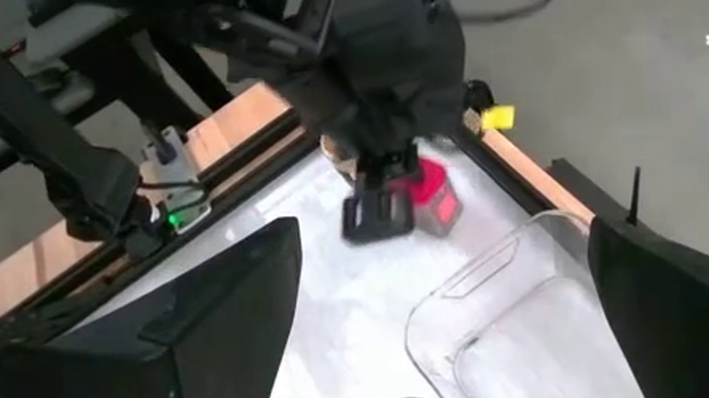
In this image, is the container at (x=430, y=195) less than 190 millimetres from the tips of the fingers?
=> no
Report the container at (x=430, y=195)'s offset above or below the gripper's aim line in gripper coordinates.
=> 161 millimetres down
